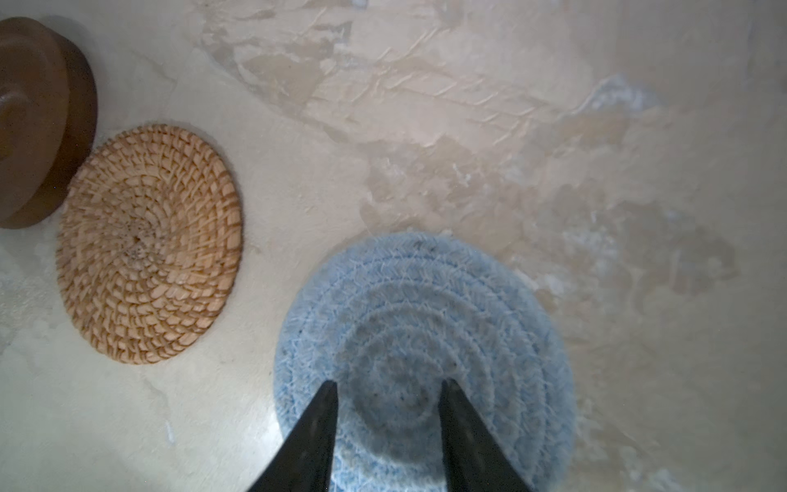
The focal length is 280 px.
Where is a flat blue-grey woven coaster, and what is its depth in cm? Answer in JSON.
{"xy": [425, 306], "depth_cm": 10.2}
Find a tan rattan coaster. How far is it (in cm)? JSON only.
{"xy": [148, 243], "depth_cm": 13.2}
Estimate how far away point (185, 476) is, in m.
0.124
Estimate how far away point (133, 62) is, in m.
0.147
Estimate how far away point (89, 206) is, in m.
0.140
